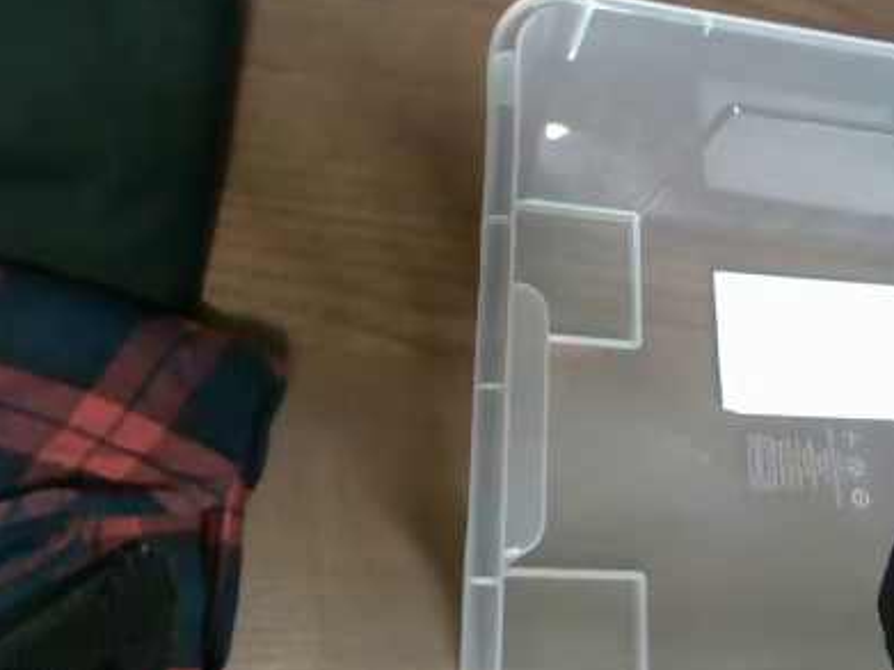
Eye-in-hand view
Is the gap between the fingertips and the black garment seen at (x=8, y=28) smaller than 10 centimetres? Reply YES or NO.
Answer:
NO.
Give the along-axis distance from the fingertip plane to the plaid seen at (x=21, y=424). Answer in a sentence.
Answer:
Looking down the gripper's axis, the fingertips are behind the plaid seen at (x=21, y=424) by 0.140 metres.
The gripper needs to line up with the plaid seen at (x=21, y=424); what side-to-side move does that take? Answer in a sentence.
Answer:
The lateral shift required before the jaws line up with the plaid seen at (x=21, y=424) is 0.169 metres to the left.
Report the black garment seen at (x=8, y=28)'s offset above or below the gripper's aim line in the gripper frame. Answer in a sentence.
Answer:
The TCP, moving up or down in the tool frame to center on the black garment seen at (x=8, y=28), needs to go 0.044 metres up.
